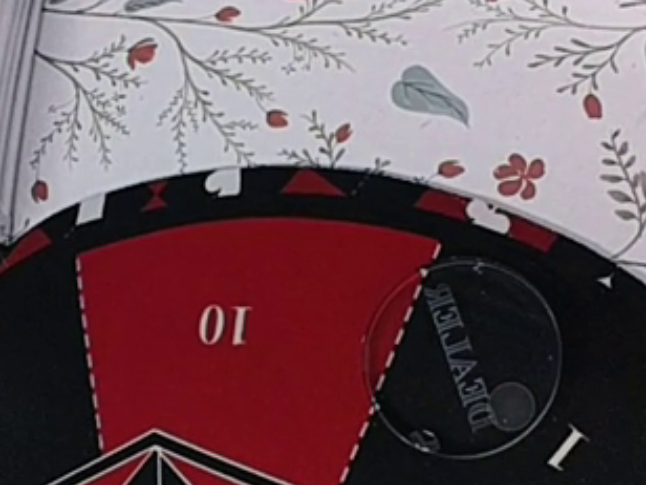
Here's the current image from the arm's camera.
In this image, the depth of the surface at (569, 143) is roughly 227 millimeters.
In this image, the depth of the surface at (152, 372) is roughly 243 millimeters.
The surface at (103, 353) lies at a distance from the surface at (152, 372) of about 23 millimeters.
